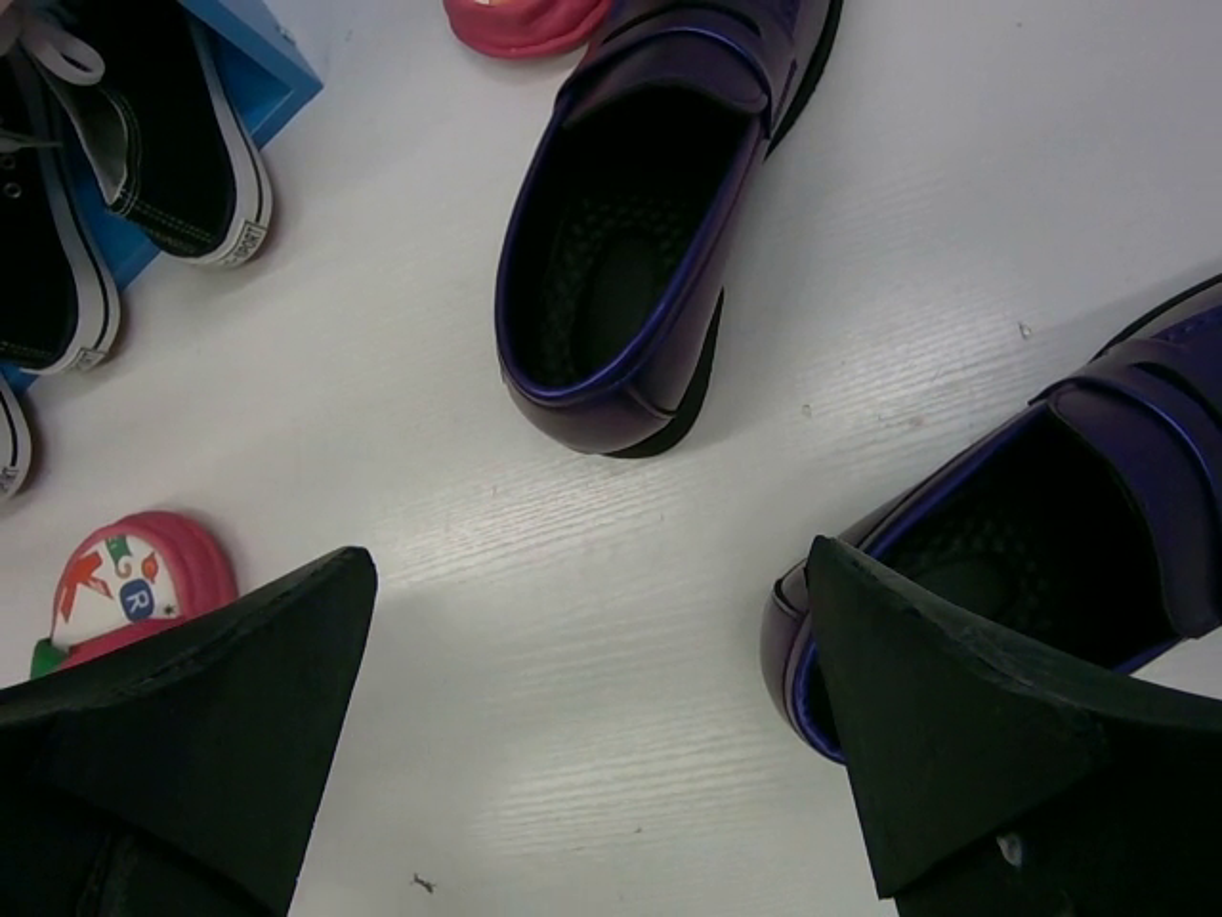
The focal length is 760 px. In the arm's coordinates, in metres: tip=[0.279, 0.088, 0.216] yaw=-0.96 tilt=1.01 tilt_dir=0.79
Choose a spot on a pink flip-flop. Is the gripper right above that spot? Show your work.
Pink flip-flop: at (499, 27)
Spot straight below the gripper: (731, 552)
Error right in the picture ≈ -0.092 m
Error up in the picture ≈ 0.240 m
Picture right, in the arm's axes = (cos(yaw), sin(yaw)) = (cos(-0.96), sin(-0.96)) = (0.574, -0.819)
Picture up, in the arm's axes = (-sin(yaw), cos(yaw)) = (0.819, 0.574)
Move = error right · picture right + error up · picture up = -0.092 · (0.574, -0.819) + 0.240 · (0.819, 0.574) = (0.144, 0.213) m
New position = tip + move = (0.279, 0.088) + (0.144, 0.213) = (0.423, 0.301) m
Length of the move = √(0.144² + 0.213²) = 0.257 m
Lined up (within 0.02 m)? 0.257 ≥ 0.02, so no
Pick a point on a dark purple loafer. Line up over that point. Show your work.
Dark purple loafer: at (680, 96)
Spot straight below the gripper: (731, 552)
Error right in the picture ≈ 0.002 m
Error up in the picture ≈ 0.156 m
Picture right, in the arm's axes = (cos(yaw), sin(yaw)) = (cos(-0.96), sin(-0.96)) = (0.574, -0.819)
Picture up, in the arm's axes = (-sin(yaw), cos(yaw)) = (0.819, 0.574)
Move = error right · picture right + error up · picture up = 0.002 · (0.574, -0.819) + 0.156 · (0.819, 0.574) = (0.129, 0.088) m
New position = tip + move = (0.279, 0.088) + (0.129, 0.088) = (0.408, 0.176) m
Length of the move = √(0.129² + 0.088²) = 0.156 m
Already lined up (within 0.02 m)? 0.156 ≥ 0.02, so no
